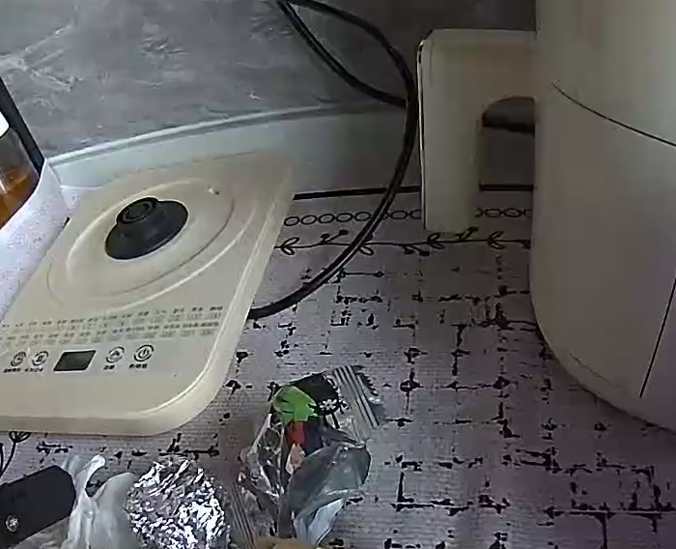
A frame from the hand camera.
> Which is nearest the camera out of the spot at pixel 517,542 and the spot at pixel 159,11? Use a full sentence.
Comparing the spot at pixel 517,542 with the spot at pixel 159,11, the nearer to the camera is the spot at pixel 517,542.
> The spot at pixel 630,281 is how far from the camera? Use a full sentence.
The spot at pixel 630,281 is at a depth of 19.0 cm.
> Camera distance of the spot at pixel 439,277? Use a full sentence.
Judging by eye, the spot at pixel 439,277 is 32.5 cm from the camera.
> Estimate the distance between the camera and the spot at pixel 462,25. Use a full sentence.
The camera's distance to the spot at pixel 462,25 comes out to 34.6 cm.
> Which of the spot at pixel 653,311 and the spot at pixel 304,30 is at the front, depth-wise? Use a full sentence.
Between the spot at pixel 653,311 and the spot at pixel 304,30, the one closer to the camera is the spot at pixel 653,311.
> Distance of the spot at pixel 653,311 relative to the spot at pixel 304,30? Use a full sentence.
The segment joining the spot at pixel 304,30 and the spot at pixel 653,311 has a length of 26.6 cm.
